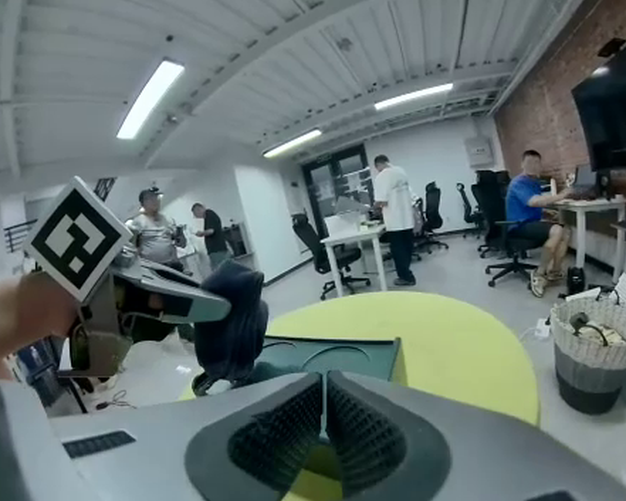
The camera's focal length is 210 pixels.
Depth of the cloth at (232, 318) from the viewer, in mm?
225 mm.
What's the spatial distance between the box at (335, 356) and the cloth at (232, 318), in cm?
13.2 cm.
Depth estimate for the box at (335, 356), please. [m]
0.245 m.
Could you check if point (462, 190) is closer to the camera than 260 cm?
No.
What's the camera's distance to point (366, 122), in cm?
417.6 cm.
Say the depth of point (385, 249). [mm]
3985 mm.
